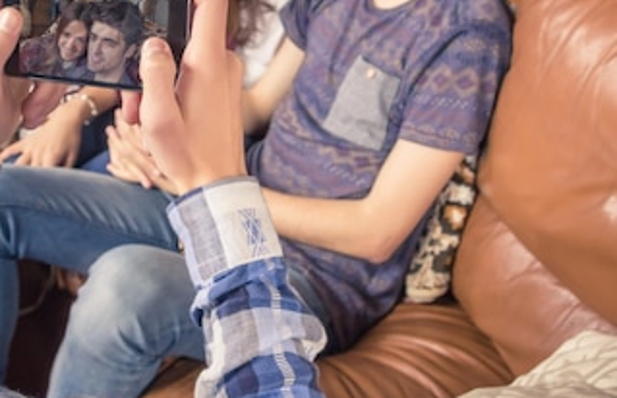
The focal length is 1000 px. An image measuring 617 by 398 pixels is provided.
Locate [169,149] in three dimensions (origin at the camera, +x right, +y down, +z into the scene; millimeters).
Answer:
(-103, -37, 739)

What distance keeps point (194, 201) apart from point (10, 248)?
41.5 inches

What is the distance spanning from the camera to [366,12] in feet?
5.55

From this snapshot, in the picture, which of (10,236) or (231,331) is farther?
(10,236)

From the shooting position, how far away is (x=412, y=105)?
1548mm

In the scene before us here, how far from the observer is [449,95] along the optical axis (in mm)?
1528

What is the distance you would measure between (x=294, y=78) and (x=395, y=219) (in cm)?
44

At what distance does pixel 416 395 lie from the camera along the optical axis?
1504 mm

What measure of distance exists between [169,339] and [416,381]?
0.38 m

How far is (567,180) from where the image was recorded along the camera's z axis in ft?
4.62

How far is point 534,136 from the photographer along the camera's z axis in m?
1.47

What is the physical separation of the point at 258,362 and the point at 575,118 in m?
0.84

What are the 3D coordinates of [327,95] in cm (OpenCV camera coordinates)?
(3, -18, 171)

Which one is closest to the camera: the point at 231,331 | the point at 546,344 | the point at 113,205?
the point at 231,331

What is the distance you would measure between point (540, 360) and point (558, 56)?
17.6 inches

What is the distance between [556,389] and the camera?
110 centimetres

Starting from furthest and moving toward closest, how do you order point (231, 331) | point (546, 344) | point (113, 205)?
point (113, 205), point (546, 344), point (231, 331)

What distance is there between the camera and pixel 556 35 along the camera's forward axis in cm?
146

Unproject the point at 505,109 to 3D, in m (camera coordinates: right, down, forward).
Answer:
(0.31, -0.14, 1.54)

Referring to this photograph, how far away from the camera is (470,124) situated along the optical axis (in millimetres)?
1519

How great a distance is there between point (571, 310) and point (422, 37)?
479 millimetres

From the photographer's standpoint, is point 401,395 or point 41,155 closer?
point 401,395
